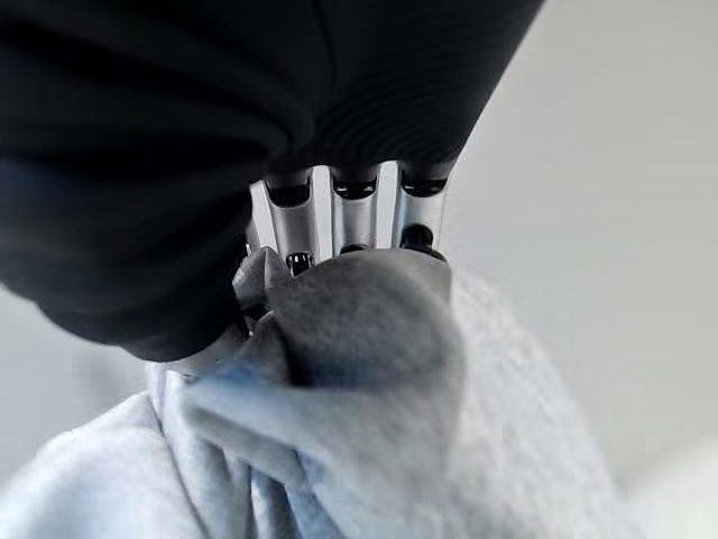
> When you look at this photo, can you tell me which of the two, the spot at [682, 248] or the spot at [165, 297], is positioned farther away from the camera that took it?
spot at [682, 248]
> How far off is the spot at [601, 200] from whoever took this picture (mm)? A rough figure will do. Digits only.
381
> Which is closest to the camera between the spot at [349, 106] and the spot at [500, 267]?
spot at [349, 106]
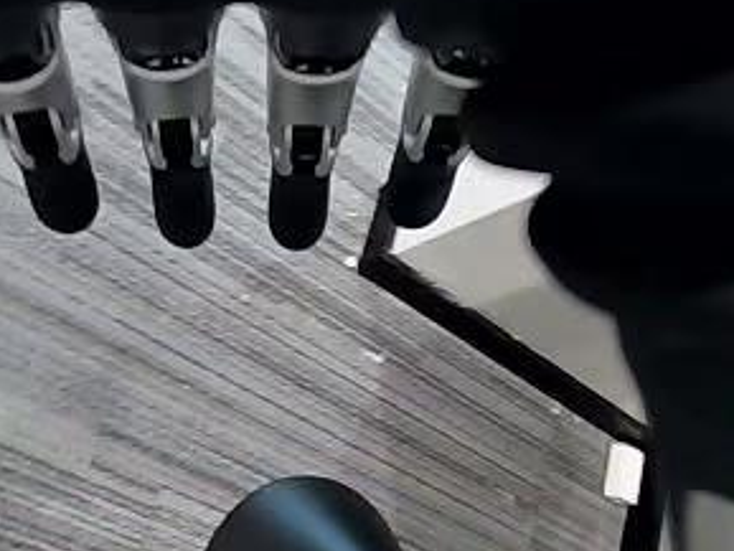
> When you look at this photo, can you tell me which of the two, the spot at [128, 49] or the spot at [458, 354], is positioned farther away from the camera that took it?
spot at [458, 354]
> How far off is the spot at [333, 318] from whoever took this picture (mm)? A rough figure will do. Digits only.
764
> Which is closest to the camera between the spot at [560, 359] and the spot at [189, 486]?
spot at [189, 486]
